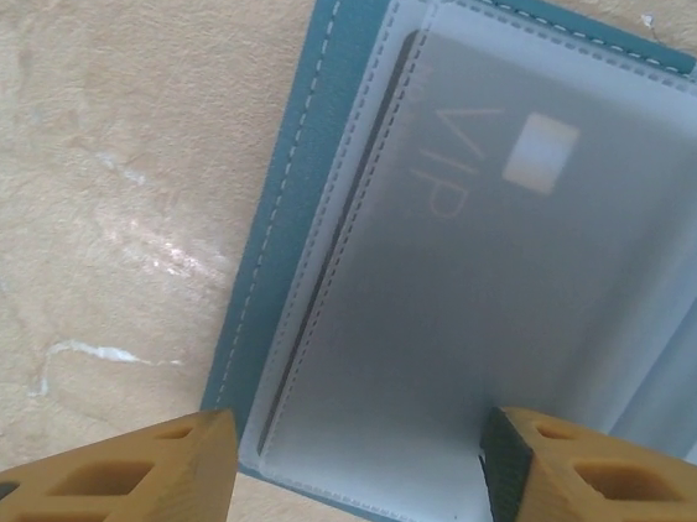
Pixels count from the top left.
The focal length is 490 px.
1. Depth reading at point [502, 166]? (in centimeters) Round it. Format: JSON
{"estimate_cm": 8}
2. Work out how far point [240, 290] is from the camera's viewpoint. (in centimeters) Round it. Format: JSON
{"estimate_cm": 10}
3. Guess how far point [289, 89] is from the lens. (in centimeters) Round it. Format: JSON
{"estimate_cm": 9}
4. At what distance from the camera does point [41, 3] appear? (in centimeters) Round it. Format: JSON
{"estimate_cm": 9}
